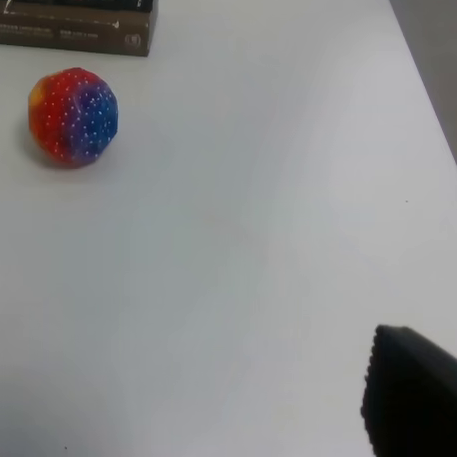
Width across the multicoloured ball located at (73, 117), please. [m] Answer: 0.053 meters
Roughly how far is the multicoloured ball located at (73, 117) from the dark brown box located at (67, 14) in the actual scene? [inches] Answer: 4.5 inches
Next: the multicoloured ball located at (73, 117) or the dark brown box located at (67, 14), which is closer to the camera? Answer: the multicoloured ball
